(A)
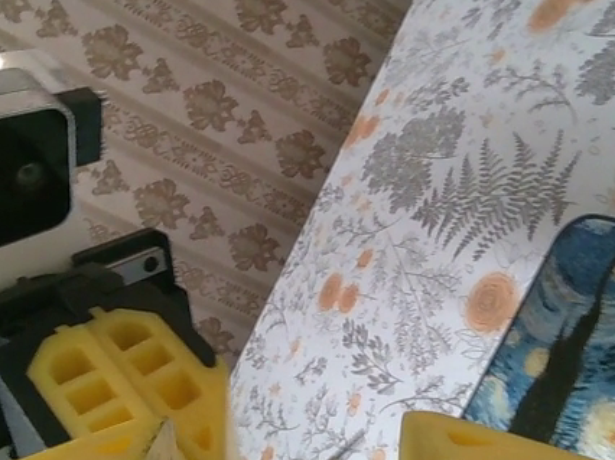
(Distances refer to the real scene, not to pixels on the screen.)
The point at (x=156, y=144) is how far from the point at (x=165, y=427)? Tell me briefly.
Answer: Roughly 65.8 cm.
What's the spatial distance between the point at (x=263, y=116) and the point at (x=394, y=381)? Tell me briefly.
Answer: Close to 44.4 cm.
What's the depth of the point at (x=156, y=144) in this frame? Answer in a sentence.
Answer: It's about 70.6 cm away.
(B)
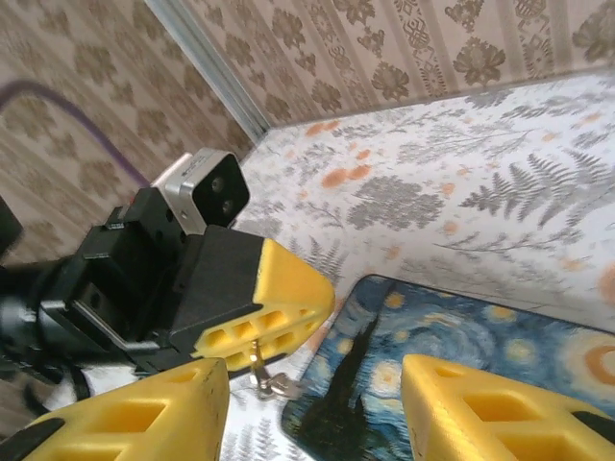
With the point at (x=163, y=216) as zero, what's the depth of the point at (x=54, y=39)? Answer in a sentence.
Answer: The point at (x=54, y=39) is 41.9 cm farther back.
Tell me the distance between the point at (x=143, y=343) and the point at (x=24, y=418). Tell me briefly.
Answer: 64.8 cm or so.
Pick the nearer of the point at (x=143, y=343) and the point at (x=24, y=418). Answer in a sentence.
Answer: It's the point at (x=143, y=343).
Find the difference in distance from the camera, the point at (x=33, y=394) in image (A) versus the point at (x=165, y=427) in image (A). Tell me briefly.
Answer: 5.0 cm behind.
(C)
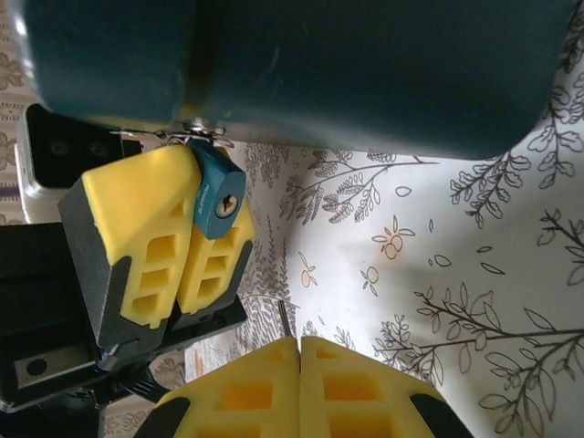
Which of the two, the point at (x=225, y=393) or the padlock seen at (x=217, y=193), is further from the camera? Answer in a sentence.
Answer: That's the padlock seen at (x=217, y=193).
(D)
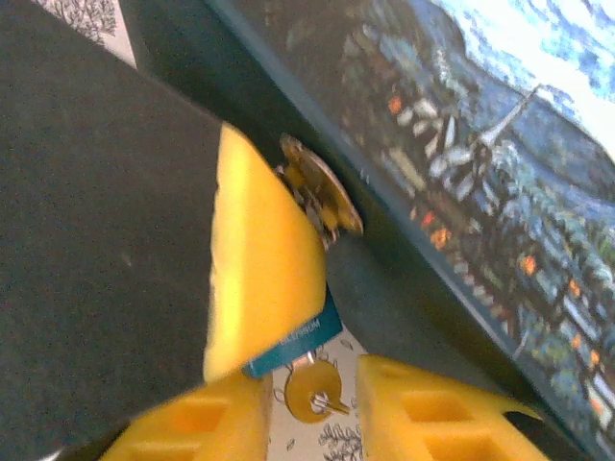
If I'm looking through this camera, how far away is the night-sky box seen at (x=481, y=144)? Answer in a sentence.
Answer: I'd say 6.6 cm.
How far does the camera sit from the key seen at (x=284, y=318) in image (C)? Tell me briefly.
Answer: Depth: 18.9 cm.
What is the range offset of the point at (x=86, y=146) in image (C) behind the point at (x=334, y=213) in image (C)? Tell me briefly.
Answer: Around 3.5 cm deeper.
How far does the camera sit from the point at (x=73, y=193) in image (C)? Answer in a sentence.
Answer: I'd estimate 12.4 cm.
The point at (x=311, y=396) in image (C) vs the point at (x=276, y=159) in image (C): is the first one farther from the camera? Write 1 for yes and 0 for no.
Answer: 0
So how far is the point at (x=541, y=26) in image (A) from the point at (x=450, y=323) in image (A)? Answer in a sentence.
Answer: They're about 24.0 cm apart.
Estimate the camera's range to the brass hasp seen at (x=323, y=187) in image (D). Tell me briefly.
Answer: Approximately 6.8 cm.
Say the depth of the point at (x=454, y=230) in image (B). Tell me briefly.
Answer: Estimated at 37.2 cm.
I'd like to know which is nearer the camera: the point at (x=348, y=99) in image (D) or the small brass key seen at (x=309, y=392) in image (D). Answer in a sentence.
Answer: The point at (x=348, y=99) in image (D) is nearer the lens.
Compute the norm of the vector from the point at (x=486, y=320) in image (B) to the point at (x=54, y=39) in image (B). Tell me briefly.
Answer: Roughly 73.3 cm in a straight line.
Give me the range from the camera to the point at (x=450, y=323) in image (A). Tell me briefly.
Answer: 38.0 cm.
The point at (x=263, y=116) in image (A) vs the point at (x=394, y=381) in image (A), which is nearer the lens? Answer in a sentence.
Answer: The point at (x=394, y=381) in image (A) is closer to the camera.
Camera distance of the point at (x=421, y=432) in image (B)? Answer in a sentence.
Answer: The point at (x=421, y=432) in image (B) sits about 7.9 cm away.
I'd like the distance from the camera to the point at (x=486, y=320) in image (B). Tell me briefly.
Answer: Close to 22.0 cm.
